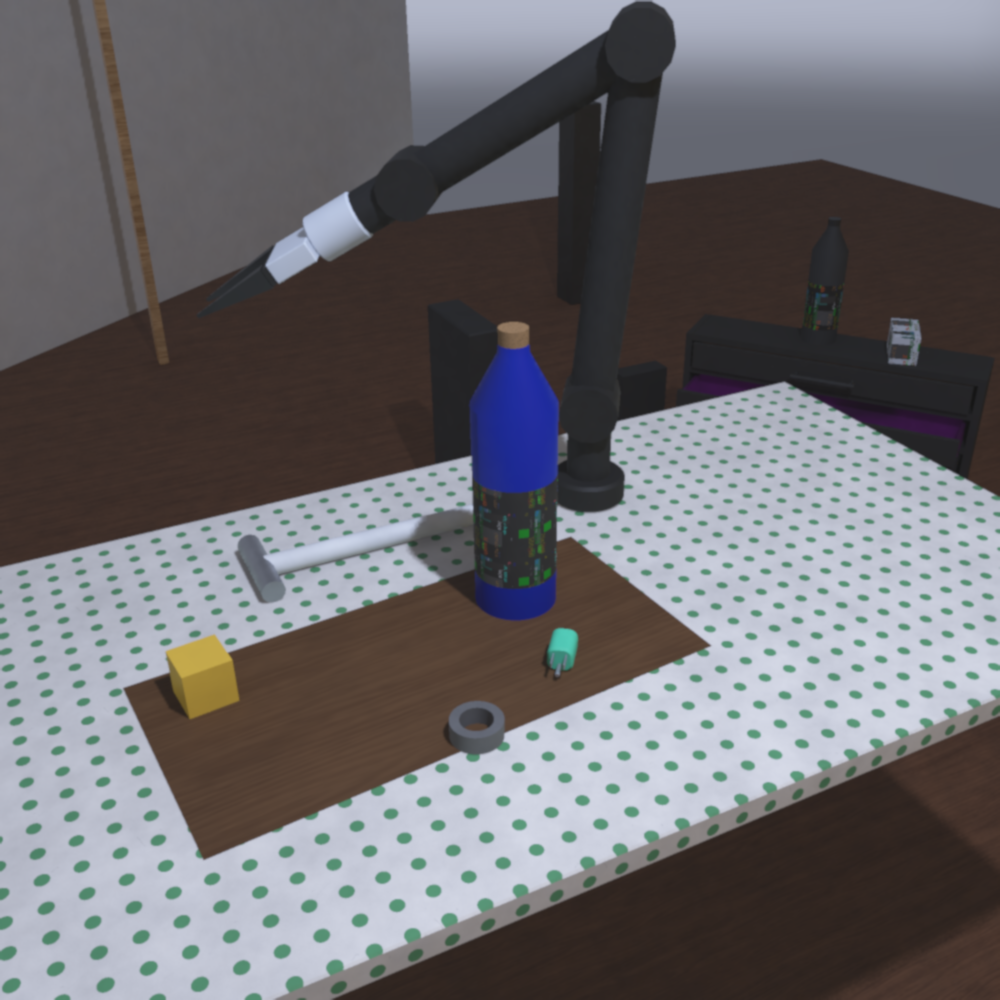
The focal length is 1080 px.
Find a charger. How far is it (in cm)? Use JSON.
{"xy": [562, 650], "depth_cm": 105.8}
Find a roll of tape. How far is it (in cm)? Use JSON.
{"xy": [476, 738], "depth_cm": 96.0}
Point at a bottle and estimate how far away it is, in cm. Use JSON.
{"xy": [514, 482], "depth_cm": 106.5}
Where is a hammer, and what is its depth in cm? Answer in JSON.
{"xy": [341, 547], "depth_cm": 124.4}
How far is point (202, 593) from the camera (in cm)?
120.1
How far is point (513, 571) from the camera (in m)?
1.116
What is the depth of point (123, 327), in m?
4.289
